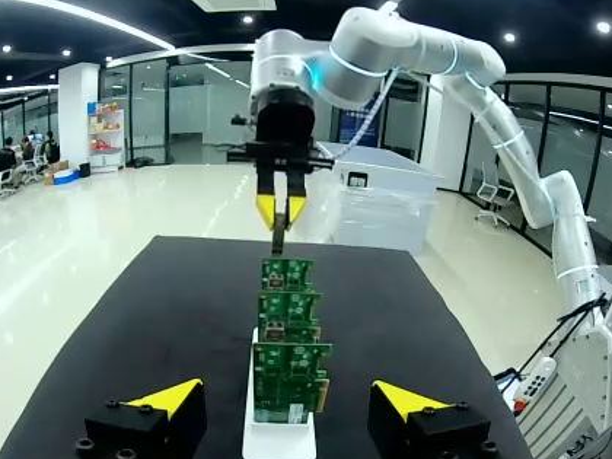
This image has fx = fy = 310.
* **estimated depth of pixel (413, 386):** 37.0 centimeters
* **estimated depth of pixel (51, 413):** 23.5 centimeters
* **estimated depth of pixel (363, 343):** 45.7 centimeters
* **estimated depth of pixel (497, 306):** 201.8 centimeters
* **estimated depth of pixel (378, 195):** 244.0 centimeters
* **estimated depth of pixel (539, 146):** 347.3 centimeters
